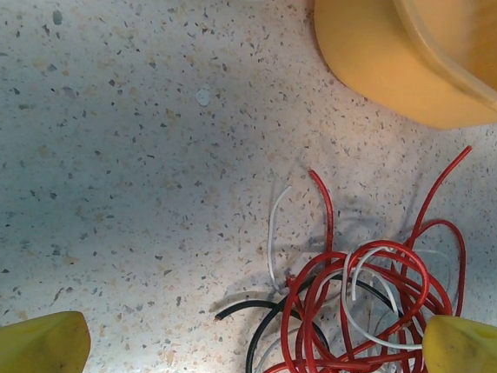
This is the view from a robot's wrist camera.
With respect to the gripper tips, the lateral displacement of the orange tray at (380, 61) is 5.9 centimeters to the right.
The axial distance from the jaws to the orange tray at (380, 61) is 10.9 centimeters.
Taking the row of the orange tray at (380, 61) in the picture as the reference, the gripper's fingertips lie below it.
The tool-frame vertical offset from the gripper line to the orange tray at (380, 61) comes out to 6.2 centimeters up.
